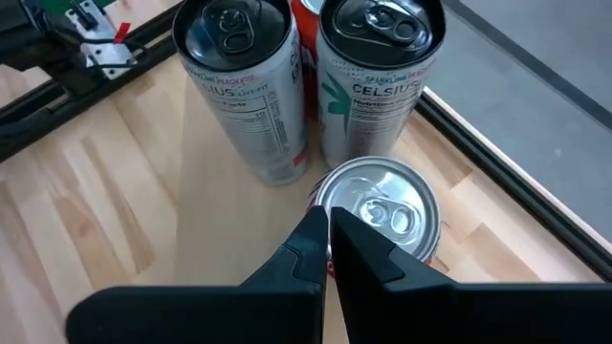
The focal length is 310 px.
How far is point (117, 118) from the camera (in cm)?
48.5
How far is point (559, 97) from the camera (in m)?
1.39
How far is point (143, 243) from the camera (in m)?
0.41
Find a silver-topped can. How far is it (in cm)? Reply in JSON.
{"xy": [383, 210], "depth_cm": 13.6}
